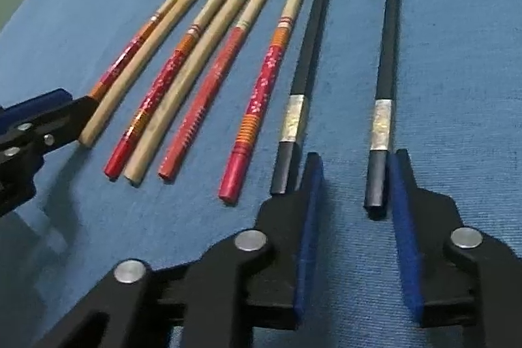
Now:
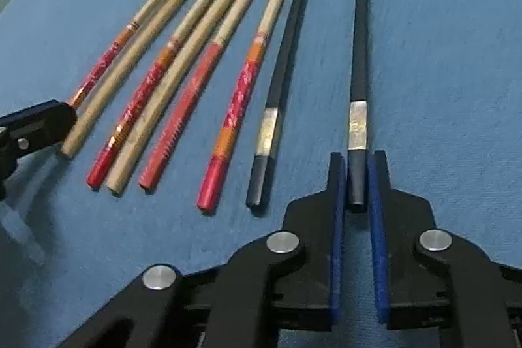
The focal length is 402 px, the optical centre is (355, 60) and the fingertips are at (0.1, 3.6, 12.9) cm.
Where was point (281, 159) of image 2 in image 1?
[306, 147]
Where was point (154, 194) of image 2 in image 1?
[174, 183]
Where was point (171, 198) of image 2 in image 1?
[191, 188]
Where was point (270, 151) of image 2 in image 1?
[296, 138]
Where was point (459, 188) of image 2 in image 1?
[484, 186]
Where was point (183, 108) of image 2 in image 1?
[205, 95]
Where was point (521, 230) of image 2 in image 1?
out of view
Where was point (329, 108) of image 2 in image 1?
[356, 95]
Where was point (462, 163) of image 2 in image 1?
[487, 161]
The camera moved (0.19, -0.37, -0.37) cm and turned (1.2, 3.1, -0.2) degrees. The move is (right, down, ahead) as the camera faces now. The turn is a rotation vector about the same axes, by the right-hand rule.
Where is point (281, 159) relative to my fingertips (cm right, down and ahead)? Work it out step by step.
In image 1: (306, 147)
Lens distortion: small
Corrected for the turn = (306, 147) rotated by (-1.2, -3.1, 0.2) degrees = (283, 156)
Shift in y = 156 - 159 = -3 px, too small to triangulate
Estimated depth ≈ 14.3 cm
Right of the camera = (x - centre x) * depth / focal length = (281 - 355) * 14.3 / 402 = -2.6 cm
Down from the camera = (y - centre y) * depth / focal length = (159 - 60) * 14.3 / 402 = 3.5 cm
Offset = (right, down, depth) - fingertips = (-2.6, 3.5, 14.3) - (0.1, 3.6, 12.9) = (-2.7, -0.1, 1.4) cm
Between the fingers? maybe
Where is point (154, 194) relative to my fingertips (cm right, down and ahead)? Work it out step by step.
In image 1: (174, 183)
Lens distortion: too large to triangulate
Estimated depth ≈ 13.9 cm
Right of the camera ≈ -8.0 cm
Down from the camera ≈ 5.3 cm
Offset = (right, down, depth) - fingertips = (-8.0, 5.3, 13.9) - (0.1, 3.6, 12.9) = (-8.1, 1.7, 1.0) cm
Between the fingers? no
